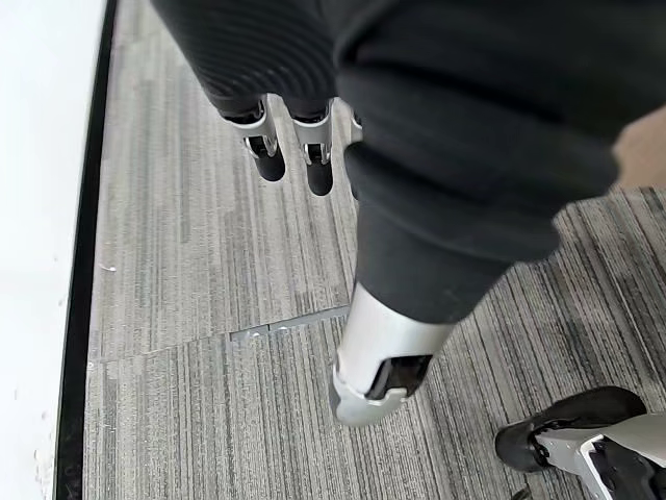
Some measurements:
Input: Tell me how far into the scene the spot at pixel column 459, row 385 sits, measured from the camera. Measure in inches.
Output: Roughly 18.3 in.
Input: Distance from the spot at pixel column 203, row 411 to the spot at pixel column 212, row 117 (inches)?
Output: Roughly 24.7 in.
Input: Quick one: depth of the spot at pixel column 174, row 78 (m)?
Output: Roughly 0.837 m.
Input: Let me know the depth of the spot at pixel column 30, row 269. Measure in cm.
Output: Roughly 61.0 cm.
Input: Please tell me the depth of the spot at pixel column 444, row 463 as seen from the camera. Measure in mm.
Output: Roughly 443 mm.
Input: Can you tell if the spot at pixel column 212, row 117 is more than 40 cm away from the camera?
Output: Yes.
